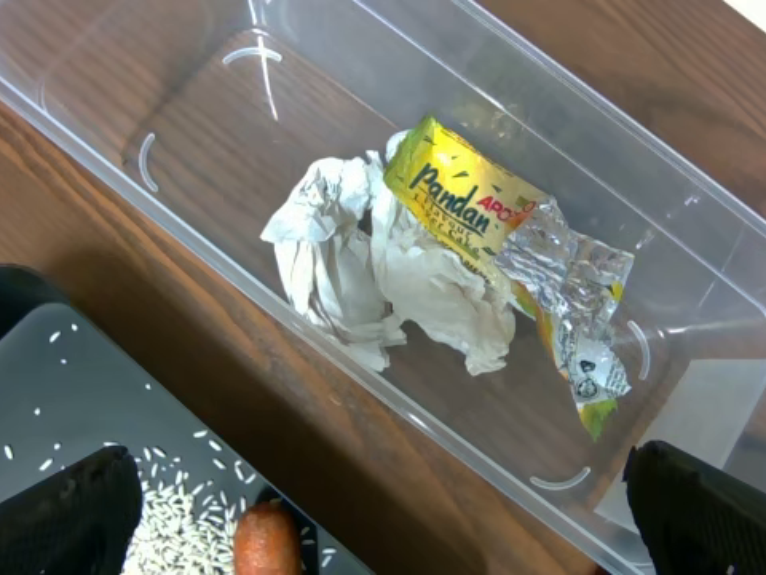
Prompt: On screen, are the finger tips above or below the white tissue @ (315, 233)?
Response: In the picture, the finger tips are below the white tissue @ (315, 233).

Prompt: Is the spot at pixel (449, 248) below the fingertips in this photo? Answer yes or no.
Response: No.

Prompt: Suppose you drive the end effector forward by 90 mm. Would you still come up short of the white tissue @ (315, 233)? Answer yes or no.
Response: Yes.

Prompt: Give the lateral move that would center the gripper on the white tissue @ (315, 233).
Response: 27 mm to the left or so.

